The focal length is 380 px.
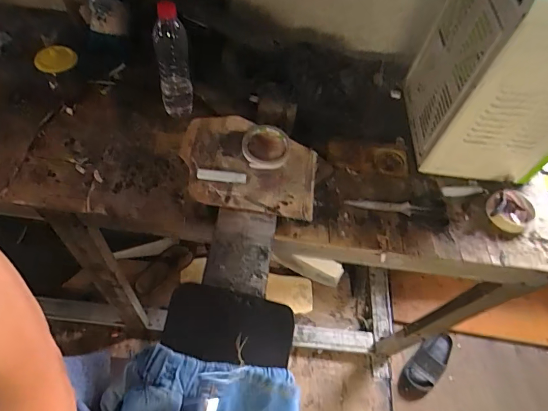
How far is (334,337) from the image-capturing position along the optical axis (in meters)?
1.359

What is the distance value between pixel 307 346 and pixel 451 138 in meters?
0.912

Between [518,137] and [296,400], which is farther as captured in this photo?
[518,137]

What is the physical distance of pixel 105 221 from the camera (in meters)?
0.670

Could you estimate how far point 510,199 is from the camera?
75.2 centimetres

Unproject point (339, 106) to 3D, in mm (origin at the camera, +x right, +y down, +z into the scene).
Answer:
(154, -236, 906)

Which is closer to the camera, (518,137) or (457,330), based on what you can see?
(518,137)

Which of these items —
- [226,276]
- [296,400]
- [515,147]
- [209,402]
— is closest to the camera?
[209,402]

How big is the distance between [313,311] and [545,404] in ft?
2.947

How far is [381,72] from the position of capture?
0.859m

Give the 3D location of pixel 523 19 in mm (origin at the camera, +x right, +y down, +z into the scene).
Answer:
(329, -247, 521)

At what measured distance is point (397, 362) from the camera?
136.5 cm

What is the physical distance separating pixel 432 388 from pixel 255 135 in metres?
1.165

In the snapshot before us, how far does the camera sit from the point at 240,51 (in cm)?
76.4

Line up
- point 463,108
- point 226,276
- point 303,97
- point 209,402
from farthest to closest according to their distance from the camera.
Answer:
point 303,97 > point 463,108 > point 226,276 > point 209,402

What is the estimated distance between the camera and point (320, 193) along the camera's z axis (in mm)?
713

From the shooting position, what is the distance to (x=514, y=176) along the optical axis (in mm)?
770

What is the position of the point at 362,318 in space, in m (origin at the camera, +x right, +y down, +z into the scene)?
(0.324, 0.416, 1.417)

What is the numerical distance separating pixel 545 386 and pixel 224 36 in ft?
5.378

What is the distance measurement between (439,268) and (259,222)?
36.5cm

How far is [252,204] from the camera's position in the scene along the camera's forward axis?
61.6 centimetres

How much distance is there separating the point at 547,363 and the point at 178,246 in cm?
146.2

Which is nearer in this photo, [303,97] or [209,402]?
[209,402]
